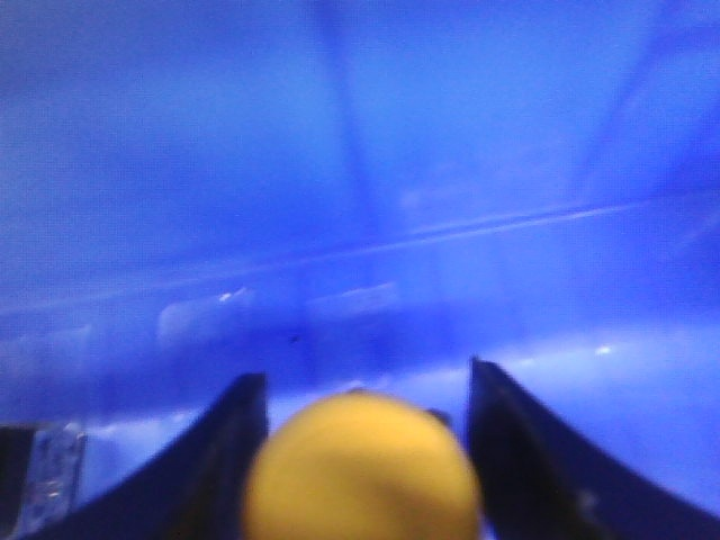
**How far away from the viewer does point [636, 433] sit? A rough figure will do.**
6 in

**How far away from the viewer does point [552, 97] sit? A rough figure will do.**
5 in

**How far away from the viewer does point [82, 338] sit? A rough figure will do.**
7 in

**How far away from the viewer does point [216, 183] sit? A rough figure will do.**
6 in

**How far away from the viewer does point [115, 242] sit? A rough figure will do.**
6 in

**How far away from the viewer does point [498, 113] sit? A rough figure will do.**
5 in

